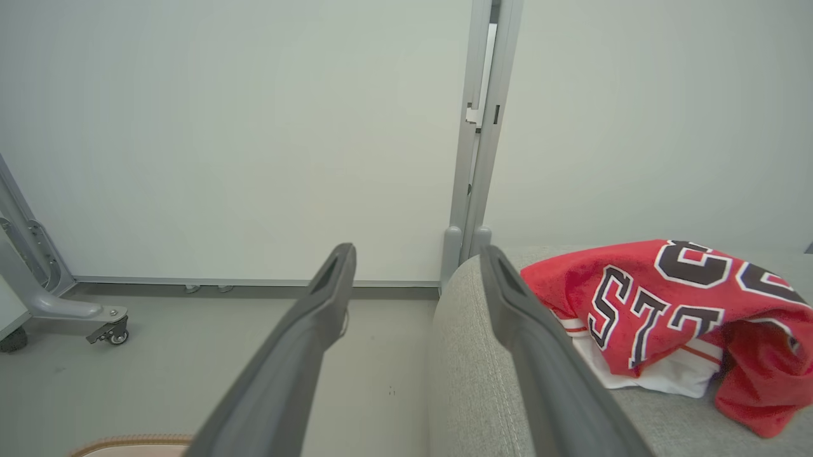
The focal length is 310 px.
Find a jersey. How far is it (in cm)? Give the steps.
Pixel: (660, 298)
Edges: (649, 389), (696, 243)
Size in the image = √((696 − 649)² + (389 − 243)²) = 153 px
Actual size ≈ 11.6 cm
Distance from the camera = focal length × actual size ÷ size in the image = 310 × 11.6 ÷ 153 = 23.5 cm
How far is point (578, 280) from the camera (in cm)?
26.8
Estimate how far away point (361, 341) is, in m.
0.707
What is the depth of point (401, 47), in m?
0.537
